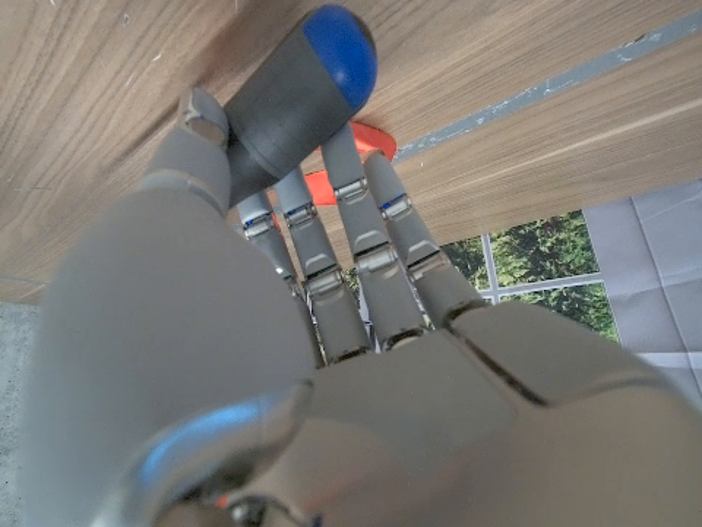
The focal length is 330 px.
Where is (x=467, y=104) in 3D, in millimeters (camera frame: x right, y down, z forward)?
(87, -112, 270)

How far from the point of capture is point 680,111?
314 millimetres

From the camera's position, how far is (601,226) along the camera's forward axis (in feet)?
1.531

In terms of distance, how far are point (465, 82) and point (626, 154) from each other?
0.220 metres

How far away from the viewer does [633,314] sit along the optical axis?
428 mm

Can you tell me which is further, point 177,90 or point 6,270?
point 6,270

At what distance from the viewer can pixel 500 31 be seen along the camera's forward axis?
217 mm

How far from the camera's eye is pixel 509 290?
493 millimetres

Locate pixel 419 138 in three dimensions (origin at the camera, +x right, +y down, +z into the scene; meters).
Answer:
(0.057, -0.100, 0.299)

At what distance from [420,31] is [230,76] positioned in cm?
12.3

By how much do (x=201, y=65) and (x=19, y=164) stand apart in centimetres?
21.3

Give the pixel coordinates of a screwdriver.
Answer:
(291, 79)

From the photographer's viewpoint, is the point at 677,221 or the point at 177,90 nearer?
the point at 177,90

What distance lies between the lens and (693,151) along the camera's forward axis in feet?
1.227

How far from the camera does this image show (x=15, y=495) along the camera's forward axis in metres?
0.599

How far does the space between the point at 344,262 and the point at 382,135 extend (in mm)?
325

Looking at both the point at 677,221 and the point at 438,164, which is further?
the point at 677,221

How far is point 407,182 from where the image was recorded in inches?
14.32
